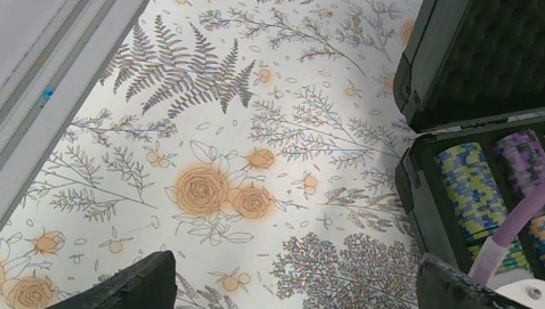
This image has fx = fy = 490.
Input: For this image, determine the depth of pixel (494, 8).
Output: approx. 29.5 cm
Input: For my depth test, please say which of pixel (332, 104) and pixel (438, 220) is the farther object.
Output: pixel (332, 104)
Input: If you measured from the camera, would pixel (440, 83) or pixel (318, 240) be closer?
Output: pixel (440, 83)
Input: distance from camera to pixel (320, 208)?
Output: approx. 39.6 cm
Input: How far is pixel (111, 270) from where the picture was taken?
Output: approx. 35.8 cm
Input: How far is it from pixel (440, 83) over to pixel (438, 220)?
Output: approx. 9.7 cm
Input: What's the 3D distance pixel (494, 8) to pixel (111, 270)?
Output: approx. 31.1 cm
